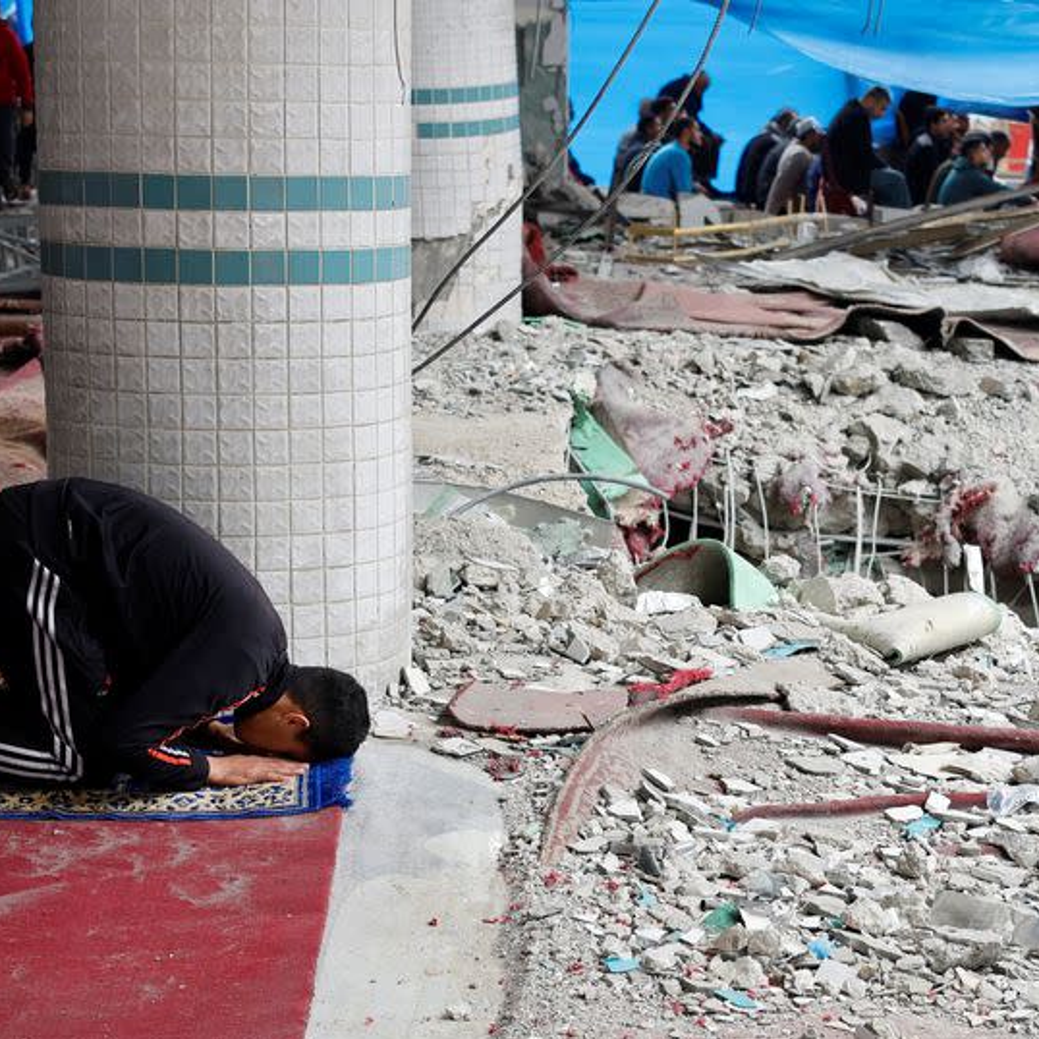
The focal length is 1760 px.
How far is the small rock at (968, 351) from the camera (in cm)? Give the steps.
Edge pixels: (947, 347), (995, 349)
True span ≈ 26.2 cm
Span in the image = √((995 − 947)² + (349 − 347)²) = 48 px
Distance = focal length × true span ÷ span in the image = 1760 × 26.2 ÷ 48 = 960.7 cm
